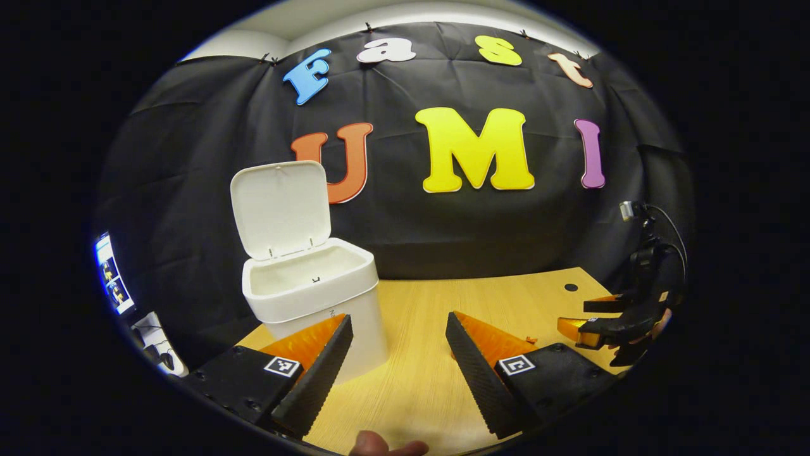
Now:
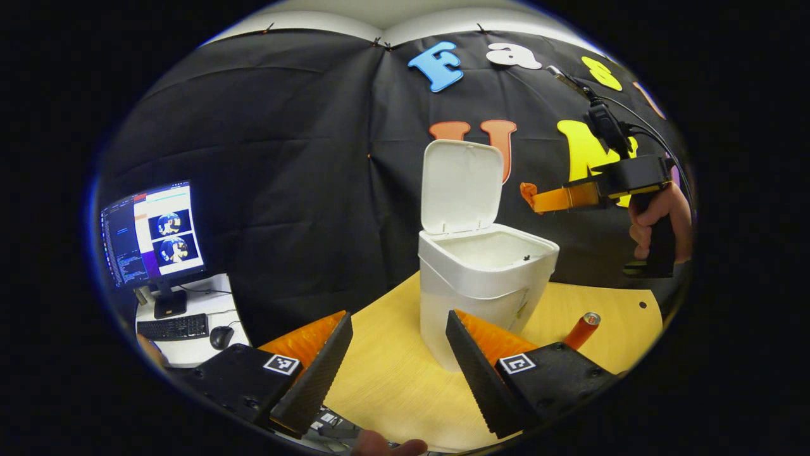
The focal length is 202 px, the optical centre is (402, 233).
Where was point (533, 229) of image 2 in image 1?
[403, 229]
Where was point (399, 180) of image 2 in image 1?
hidden
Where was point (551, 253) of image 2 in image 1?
[364, 266]
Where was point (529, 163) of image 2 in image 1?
[386, 162]
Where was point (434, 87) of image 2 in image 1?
[299, 100]
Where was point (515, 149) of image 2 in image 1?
[370, 151]
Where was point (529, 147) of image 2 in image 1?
[386, 146]
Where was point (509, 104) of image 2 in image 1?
[369, 104]
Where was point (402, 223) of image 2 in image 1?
hidden
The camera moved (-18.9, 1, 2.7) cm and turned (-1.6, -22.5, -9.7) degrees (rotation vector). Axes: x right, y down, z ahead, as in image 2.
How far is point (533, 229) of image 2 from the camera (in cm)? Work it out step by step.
In image 1: (403, 229)
Lens distortion: too large to triangulate
Depth ≈ 57.2 cm
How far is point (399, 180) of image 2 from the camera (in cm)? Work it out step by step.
In image 1: hidden, so can't triangulate
Depth ≈ 74.5 cm
